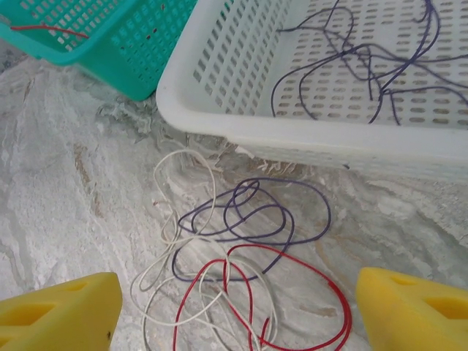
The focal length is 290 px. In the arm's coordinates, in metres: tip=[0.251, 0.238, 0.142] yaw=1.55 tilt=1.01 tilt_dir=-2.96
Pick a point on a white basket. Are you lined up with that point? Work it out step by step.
White basket: at (292, 134)
Where the gripper would land, going straight down: (295, 314)
Gap right in the image ≈ 0.023 m
Gap up in the image ≈ 0.069 m
Image right, in the arm's axes = (cos(yaw), sin(yaw)) = (cos(1.55), sin(1.55)) = (0.021, 1.000)
Image up, in the arm's axes = (-sin(yaw), cos(yaw)) = (-1.000, 0.021)
Move = gap right × image right + gap up × image up = 0.023 × (0.021, 1.000) + 0.069 × (-1.000, 0.021) = (-0.069, 0.024) m
Goal = tip + move = (0.251, 0.238) + (-0.069, 0.024) = (0.182, 0.262) m
Distance to move = √((-0.069)² + 0.024²) = 0.073 m
Lined up (within 0.02 m)? 0.073 ≥ 0.02, so no
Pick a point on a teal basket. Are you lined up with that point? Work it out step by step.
Teal basket: at (124, 44)
Where the gripper would land, going straight down: (295, 314)
Gap right in the image ≈ -0.122 m
Gap up in the image ≈ 0.234 m
Image right, in the arm's axes = (cos(yaw), sin(yaw)) = (cos(1.55), sin(1.55)) = (0.021, 1.000)
Image up, in the arm's axes = (-sin(yaw), cos(yaw)) = (-1.000, 0.021)
Move = gap right × image right + gap up × image up = -0.122 × (0.021, 1.000) + 0.234 × (-1.000, 0.021) = (-0.237, -0.117) m
Goal = tip + move = (0.251, 0.238) + (-0.237, -0.117) = (0.014, 0.121) m
Distance to move = √((-0.237)² + (-0.117)²) = 0.264 m
Lined up (within 0.02 m)? 0.264 ≥ 0.02, so no
